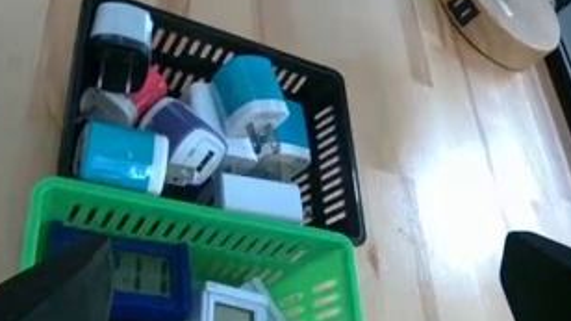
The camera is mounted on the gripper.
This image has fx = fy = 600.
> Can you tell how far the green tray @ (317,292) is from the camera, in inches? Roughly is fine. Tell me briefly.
The z-distance from the camera to the green tray @ (317,292) is 12 inches.
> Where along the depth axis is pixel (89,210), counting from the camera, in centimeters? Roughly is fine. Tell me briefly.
In camera coordinates, pixel (89,210) has a depth of 25 centimeters.
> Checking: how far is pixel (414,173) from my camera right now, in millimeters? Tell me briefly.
The estimated depth of pixel (414,173) from the camera is 444 millimeters.
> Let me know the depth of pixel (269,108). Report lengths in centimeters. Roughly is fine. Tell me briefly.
Measured from the camera, pixel (269,108) is 32 centimeters away.
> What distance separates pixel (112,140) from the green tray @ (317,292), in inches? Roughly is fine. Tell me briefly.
As the crow flies, pixel (112,140) to the green tray @ (317,292) is 5 inches.
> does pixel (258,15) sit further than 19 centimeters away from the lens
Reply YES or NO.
YES
